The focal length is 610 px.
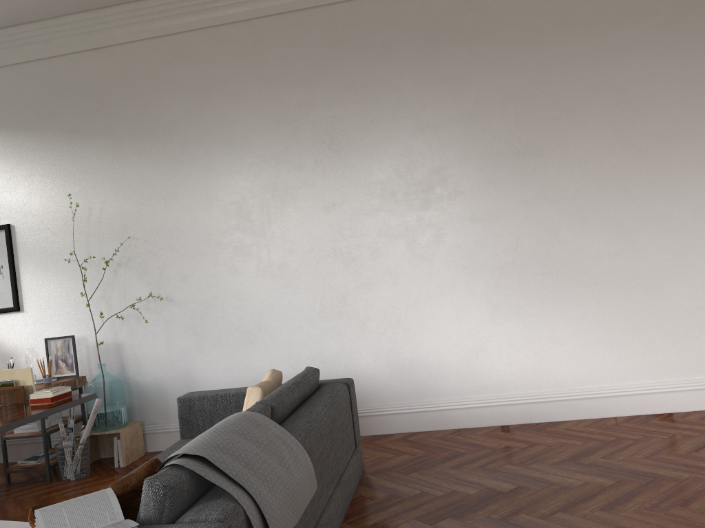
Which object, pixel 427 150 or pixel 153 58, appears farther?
pixel 153 58

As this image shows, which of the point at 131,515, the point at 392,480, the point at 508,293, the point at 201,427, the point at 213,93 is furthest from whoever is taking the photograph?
the point at 213,93

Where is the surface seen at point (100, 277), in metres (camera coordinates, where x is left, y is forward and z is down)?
(2.28, 5.53, 0.00)

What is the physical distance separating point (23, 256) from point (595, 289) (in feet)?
16.6

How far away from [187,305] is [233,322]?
443 millimetres

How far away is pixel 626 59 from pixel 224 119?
3.33m

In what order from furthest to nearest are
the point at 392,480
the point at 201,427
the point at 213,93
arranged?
the point at 213,93 > the point at 201,427 > the point at 392,480

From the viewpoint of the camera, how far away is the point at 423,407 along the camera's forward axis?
5.07 meters

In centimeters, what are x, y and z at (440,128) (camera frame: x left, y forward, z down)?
(-72, 503, -122)

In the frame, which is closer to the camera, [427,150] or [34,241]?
[427,150]

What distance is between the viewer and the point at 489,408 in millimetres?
4989

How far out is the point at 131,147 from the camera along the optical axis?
5459 millimetres

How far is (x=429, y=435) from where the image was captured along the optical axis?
4.91 metres

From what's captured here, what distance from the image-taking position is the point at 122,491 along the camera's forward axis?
2.06 meters

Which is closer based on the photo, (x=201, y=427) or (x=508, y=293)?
(x=201, y=427)

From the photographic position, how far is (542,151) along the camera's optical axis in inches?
193

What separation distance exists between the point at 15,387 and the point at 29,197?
88.8 inches

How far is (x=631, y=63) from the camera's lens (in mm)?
4785

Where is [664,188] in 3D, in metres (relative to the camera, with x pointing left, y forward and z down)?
(-2.44, 4.76, -0.70)

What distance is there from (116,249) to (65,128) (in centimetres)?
132

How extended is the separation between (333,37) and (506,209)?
80.7 inches

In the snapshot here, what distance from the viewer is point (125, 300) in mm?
5492

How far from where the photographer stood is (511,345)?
16.3 ft
